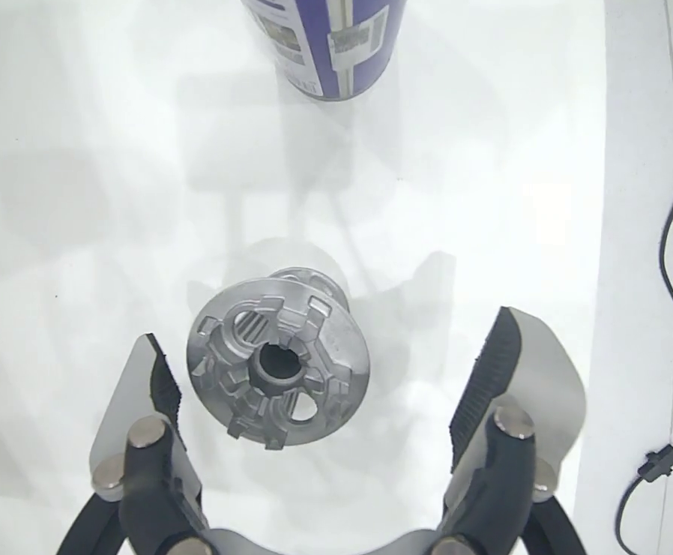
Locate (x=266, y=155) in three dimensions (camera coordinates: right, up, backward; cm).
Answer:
(-2.9, 4.8, -14.8)

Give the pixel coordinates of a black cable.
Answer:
(668, 223)

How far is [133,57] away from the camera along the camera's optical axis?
0.142 meters

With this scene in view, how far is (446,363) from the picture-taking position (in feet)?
0.545

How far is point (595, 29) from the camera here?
130 mm

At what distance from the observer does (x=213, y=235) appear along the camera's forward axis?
0.158m

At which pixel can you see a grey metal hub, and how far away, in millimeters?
[276, 378], 117 millimeters

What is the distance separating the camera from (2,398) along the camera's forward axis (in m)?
0.187

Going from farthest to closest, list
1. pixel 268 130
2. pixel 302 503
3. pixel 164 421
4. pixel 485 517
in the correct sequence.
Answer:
pixel 302 503 > pixel 268 130 > pixel 164 421 > pixel 485 517

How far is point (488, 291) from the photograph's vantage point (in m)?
0.157

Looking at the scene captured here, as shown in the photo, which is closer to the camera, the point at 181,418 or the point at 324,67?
the point at 324,67

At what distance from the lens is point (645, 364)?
713 mm

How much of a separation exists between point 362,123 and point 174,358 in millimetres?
137

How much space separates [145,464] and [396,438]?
0.438 ft

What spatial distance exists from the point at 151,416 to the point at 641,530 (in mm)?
1263

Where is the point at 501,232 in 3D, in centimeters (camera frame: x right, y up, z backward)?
(6.8, 1.8, -15.0)

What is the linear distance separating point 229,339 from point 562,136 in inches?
5.73

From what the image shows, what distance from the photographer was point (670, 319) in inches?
27.03

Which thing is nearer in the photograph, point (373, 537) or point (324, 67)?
point (324, 67)
